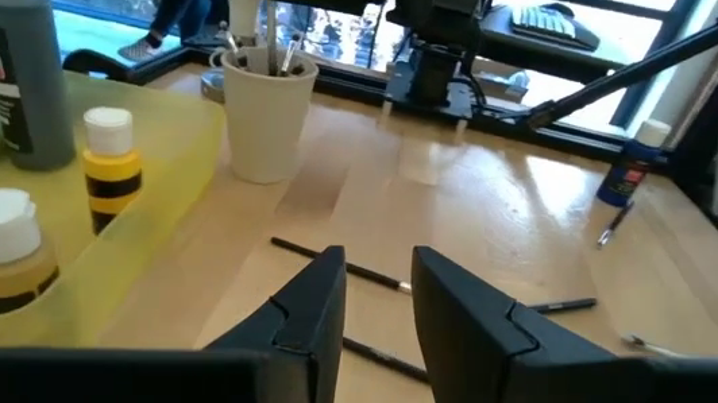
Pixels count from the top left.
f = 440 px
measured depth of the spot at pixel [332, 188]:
42.6 cm
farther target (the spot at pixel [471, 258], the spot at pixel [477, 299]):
the spot at pixel [471, 258]
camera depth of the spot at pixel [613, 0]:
294.7 cm
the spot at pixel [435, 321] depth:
8.7 cm
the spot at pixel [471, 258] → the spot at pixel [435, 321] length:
30.2 cm
